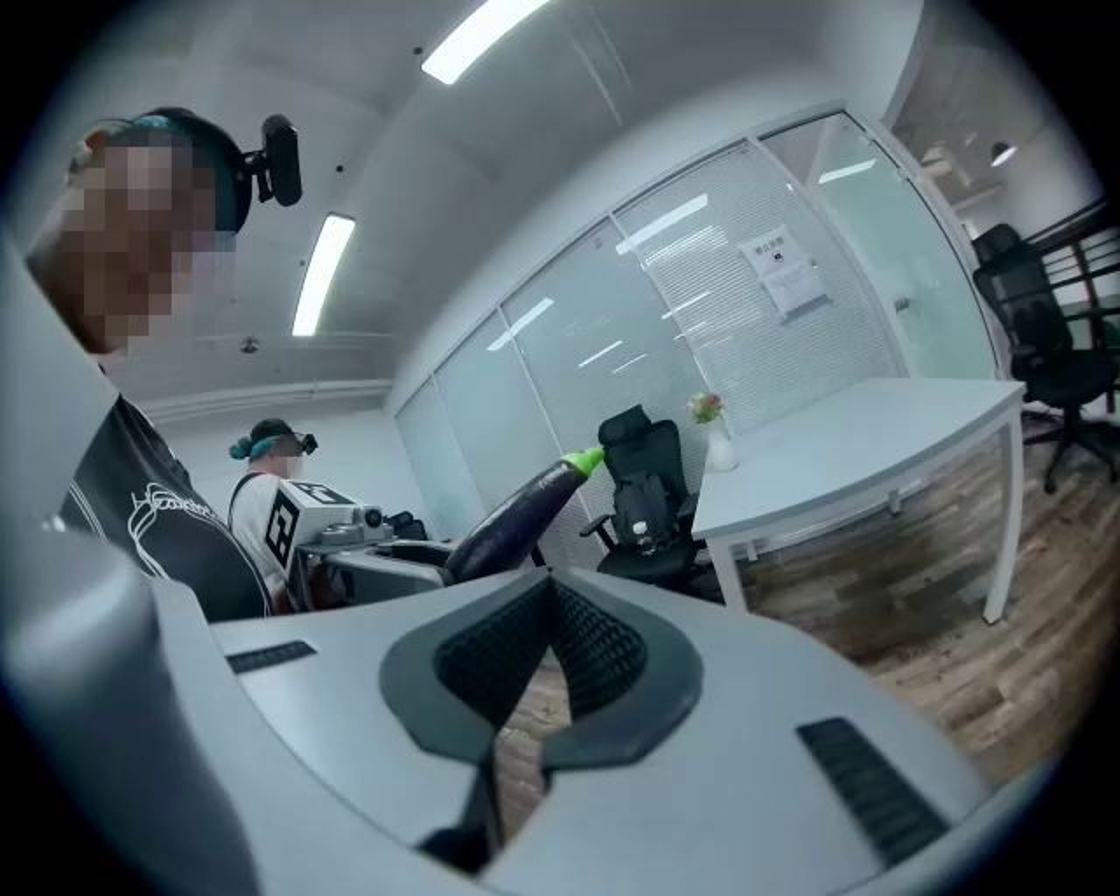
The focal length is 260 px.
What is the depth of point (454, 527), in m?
2.93
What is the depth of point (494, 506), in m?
2.48
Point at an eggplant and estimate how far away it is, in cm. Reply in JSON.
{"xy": [520, 508], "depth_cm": 17.6}
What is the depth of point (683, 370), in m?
1.46
